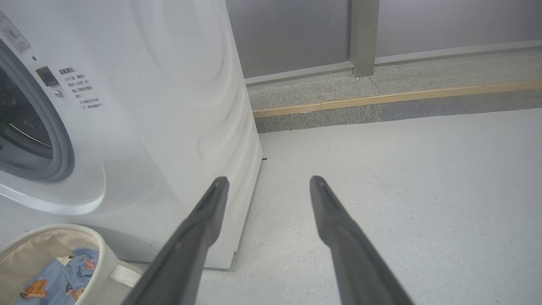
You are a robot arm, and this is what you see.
Question: What distance is the wooden strip at [380, 99] from the camera at?
Answer: 82.2 cm

Question: Tell me the distance between the camera and the point at [195, 72].
Answer: 37.6 cm

Question: Need the camera-distance difference: the point at [382, 43] minus the washing machine at [169, 105].
Answer: 67.7 cm

Question: Depth estimate for the point at [379, 182], please.
Answer: 61.3 cm

